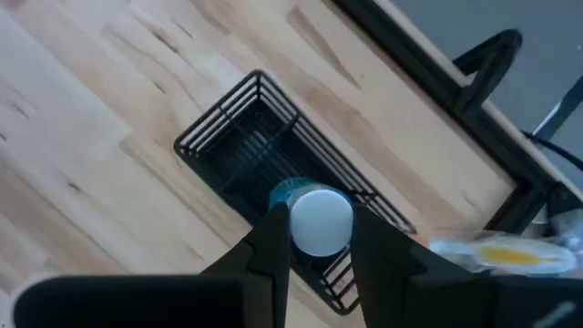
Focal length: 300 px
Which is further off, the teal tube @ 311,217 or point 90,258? The farther one is point 90,258.
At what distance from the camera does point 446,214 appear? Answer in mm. Depth: 302 mm.
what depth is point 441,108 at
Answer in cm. Roughly 30.4 cm from the viewpoint.
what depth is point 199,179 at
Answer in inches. Its depth is about 10.9 in.
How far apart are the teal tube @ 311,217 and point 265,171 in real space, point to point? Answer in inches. Somewhere around 7.4 in.
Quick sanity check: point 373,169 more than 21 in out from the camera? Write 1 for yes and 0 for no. 0
